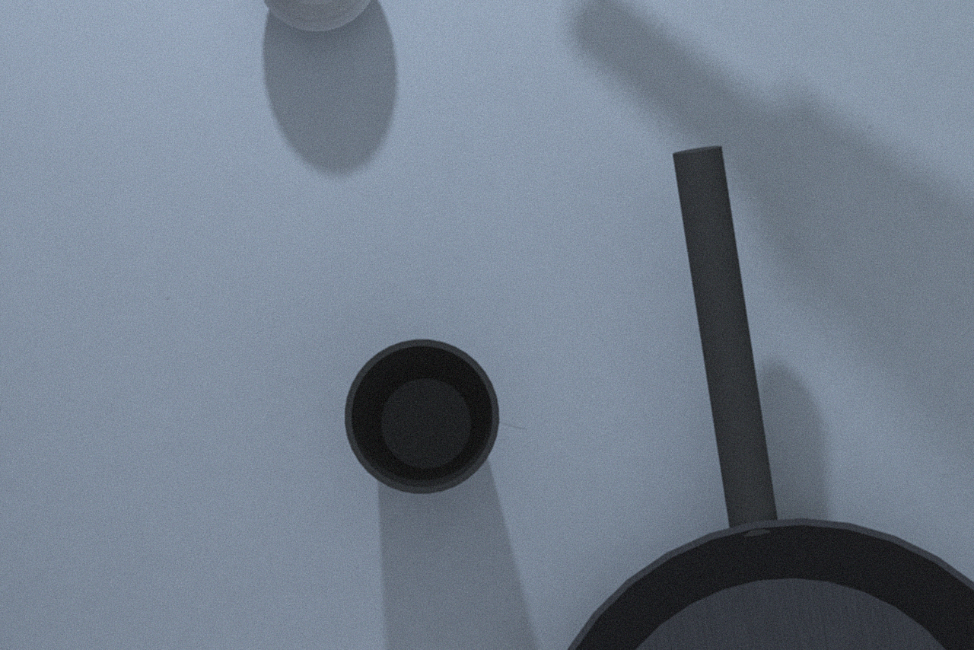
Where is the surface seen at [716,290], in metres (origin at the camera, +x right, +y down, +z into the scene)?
(0.101, -0.015, 1.373)

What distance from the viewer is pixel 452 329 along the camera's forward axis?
143.6 cm

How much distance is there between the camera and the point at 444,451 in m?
1.43

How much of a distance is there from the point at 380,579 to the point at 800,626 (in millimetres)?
192

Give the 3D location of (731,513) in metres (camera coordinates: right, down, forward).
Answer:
(0.109, 0.084, 1.390)

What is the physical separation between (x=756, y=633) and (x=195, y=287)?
0.30 metres

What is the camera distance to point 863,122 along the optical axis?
144.2 cm

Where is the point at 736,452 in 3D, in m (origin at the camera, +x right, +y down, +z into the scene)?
(0.110, 0.056, 1.382)

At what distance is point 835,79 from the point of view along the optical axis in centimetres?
144.4

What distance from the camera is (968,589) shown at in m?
1.38

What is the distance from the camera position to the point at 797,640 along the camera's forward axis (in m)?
1.42

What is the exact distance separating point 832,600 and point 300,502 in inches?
9.68

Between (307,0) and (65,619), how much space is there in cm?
30.2

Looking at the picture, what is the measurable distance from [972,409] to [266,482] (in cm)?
32.5

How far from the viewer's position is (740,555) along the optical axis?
140.1 cm

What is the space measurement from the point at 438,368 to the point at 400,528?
0.267 feet

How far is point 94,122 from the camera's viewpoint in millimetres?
1443

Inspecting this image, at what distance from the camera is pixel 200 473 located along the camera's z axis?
143.2cm
